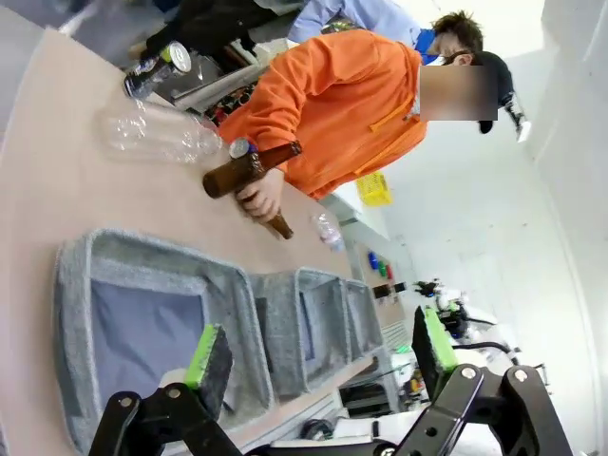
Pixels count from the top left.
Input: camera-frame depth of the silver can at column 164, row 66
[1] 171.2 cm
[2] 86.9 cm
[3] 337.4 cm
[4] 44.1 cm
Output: 4
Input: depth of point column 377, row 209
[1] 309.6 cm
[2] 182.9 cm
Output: 1
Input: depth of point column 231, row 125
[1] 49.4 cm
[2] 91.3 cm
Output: 2
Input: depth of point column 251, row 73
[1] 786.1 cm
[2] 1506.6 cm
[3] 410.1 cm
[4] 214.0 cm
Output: 4
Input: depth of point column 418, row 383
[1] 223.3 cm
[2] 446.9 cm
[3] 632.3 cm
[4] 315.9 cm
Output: 1
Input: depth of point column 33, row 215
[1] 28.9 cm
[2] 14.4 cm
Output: 1
